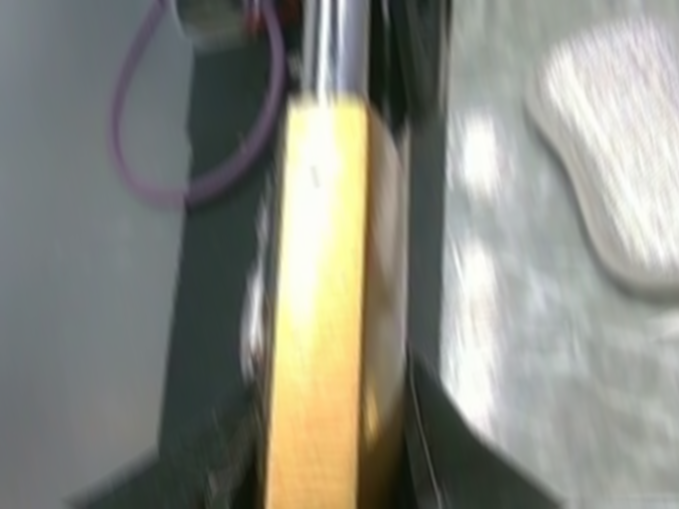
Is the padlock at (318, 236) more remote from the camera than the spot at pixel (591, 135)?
No
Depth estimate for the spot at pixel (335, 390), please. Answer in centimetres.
8.2 cm, roughly.
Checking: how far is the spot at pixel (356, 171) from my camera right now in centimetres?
Around 9.2 cm.
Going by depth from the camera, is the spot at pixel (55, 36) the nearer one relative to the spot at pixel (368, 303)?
No
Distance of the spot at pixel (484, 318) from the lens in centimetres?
The spot at pixel (484, 318) sits about 41.5 cm away.
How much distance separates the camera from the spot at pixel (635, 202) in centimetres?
The spot at pixel (635, 202) sits about 39.0 cm away.
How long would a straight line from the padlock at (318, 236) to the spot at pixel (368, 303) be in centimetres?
It comes to 0.9 cm.
